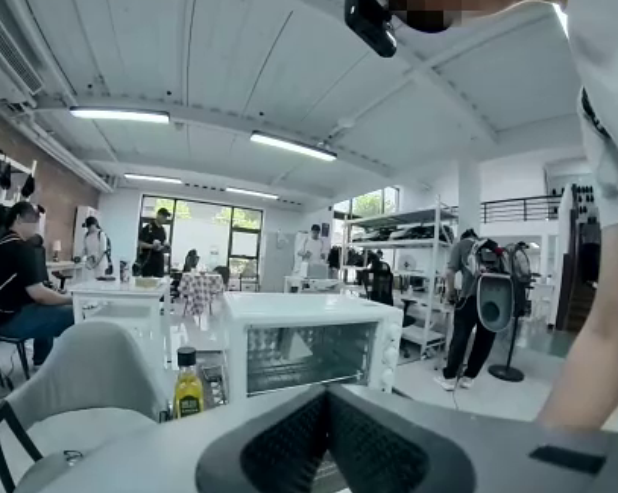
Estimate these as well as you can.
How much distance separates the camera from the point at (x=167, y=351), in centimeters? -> 225.9
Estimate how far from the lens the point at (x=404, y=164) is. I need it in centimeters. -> 391.0
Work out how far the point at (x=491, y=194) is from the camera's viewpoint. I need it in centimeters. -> 634.2
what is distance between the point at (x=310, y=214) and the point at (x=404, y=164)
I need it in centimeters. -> 263.7
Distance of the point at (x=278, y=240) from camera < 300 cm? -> No
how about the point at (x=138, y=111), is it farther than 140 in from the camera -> No
